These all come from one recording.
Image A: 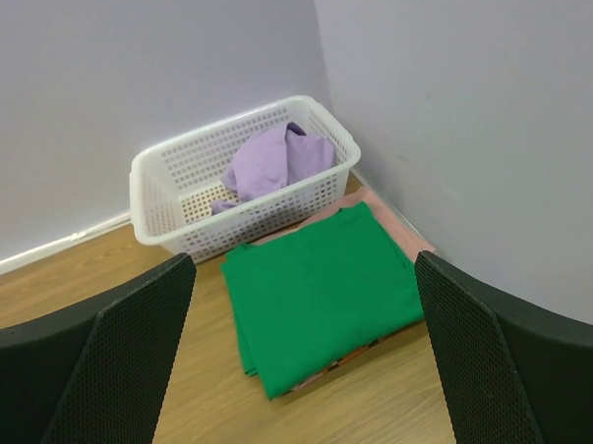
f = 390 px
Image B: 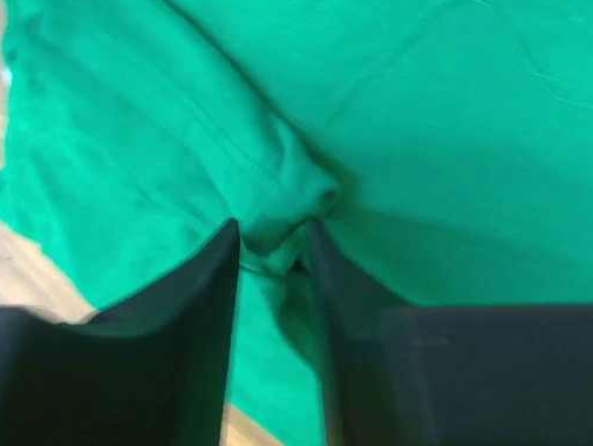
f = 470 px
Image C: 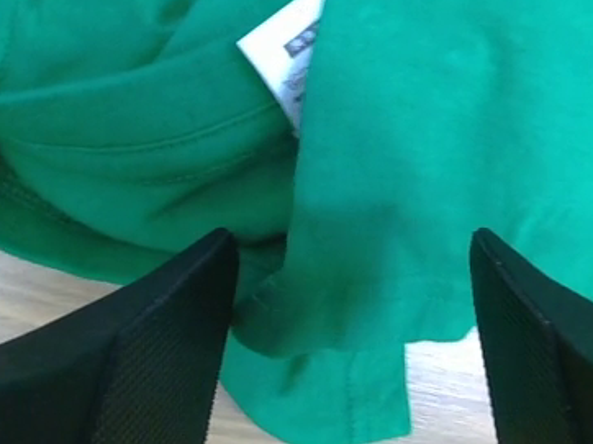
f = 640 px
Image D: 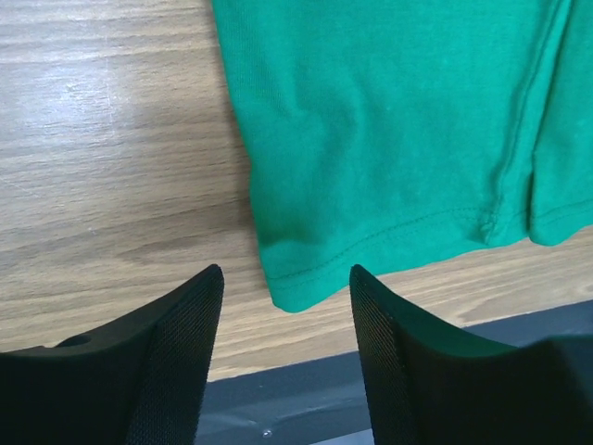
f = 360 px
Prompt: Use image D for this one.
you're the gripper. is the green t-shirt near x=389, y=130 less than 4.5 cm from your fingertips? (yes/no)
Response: No.

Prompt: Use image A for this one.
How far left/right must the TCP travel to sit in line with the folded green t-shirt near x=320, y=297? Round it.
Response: 1 cm right to line up with the folded green t-shirt near x=320, y=297.

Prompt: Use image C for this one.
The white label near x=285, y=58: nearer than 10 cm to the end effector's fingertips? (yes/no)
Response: Yes.

